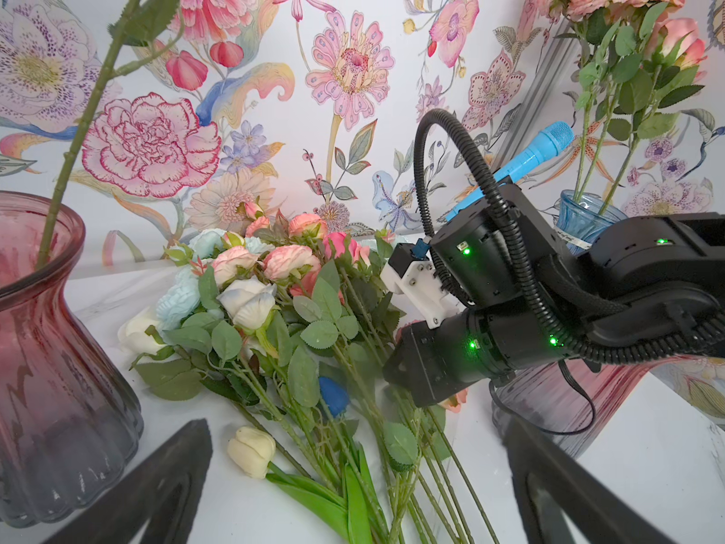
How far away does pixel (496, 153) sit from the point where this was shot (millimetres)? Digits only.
781
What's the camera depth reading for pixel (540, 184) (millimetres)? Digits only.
741
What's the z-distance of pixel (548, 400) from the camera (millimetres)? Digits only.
338
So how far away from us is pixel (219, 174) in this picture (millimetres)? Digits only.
455
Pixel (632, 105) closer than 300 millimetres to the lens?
No
